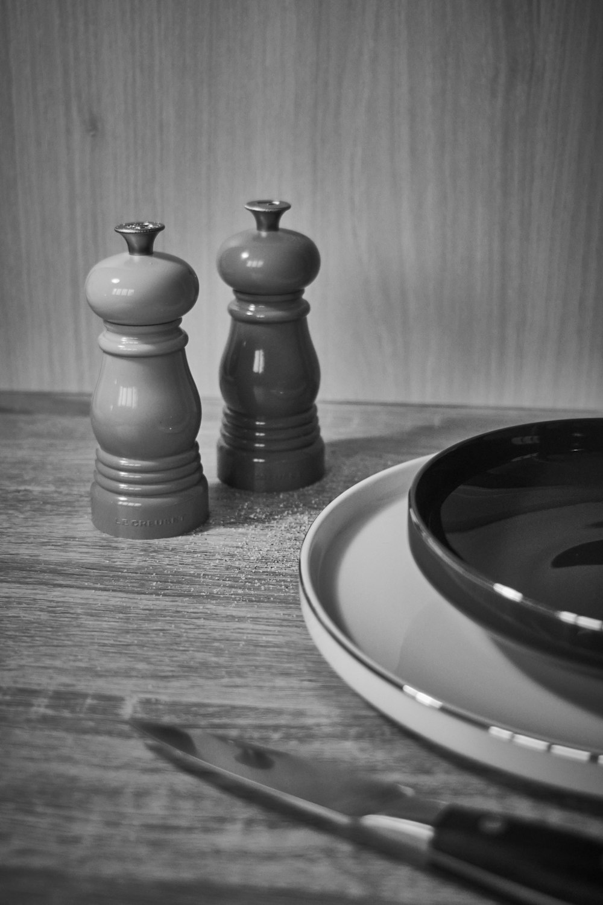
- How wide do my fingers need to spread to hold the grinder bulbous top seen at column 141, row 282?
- 42 millimeters
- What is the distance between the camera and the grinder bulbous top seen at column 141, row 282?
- 508 millimeters
